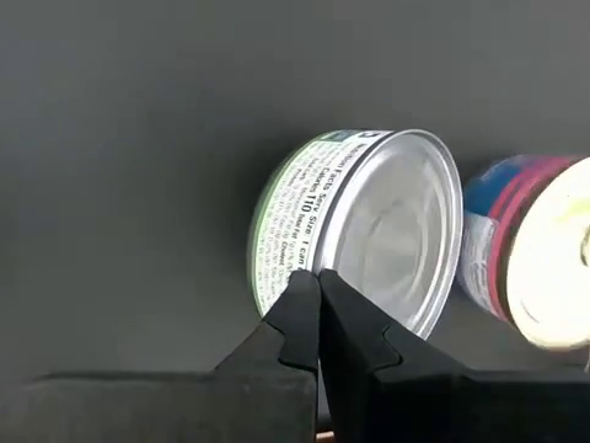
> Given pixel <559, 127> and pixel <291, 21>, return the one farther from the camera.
Pixel <559, 127>
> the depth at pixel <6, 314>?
13.7 cm
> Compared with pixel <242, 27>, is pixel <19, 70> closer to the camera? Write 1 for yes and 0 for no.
1
